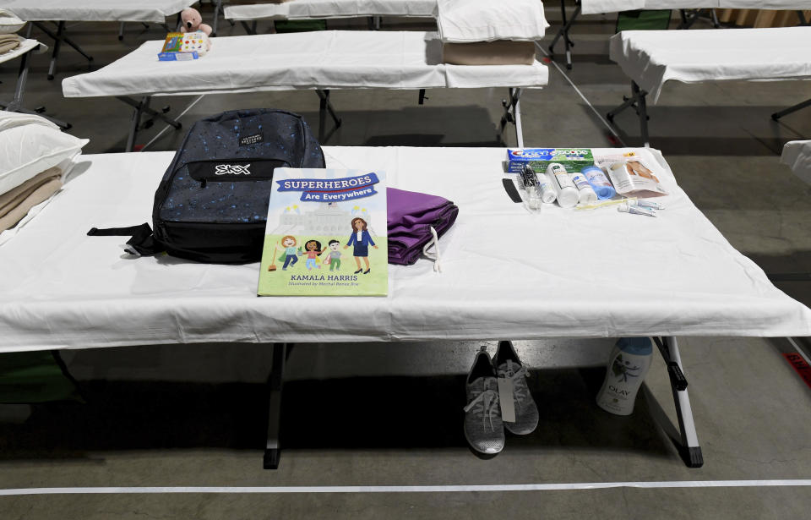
### Compute the norm of the vector from the black backpack at (223, 186) to the children's picture book at (326, 234).
0.25 m

### Is the black backpack at (223, 186) or is the folded tan blanket at (489, 52) the farther one from the camera?
The folded tan blanket

### What's the black backpack at (223, 186)'s width?
0.26 m

### Determine the physical width of the children's picture book at (326, 234).
0.25 m

### Depth to the children's picture book at (326, 234), please.
1.23 m

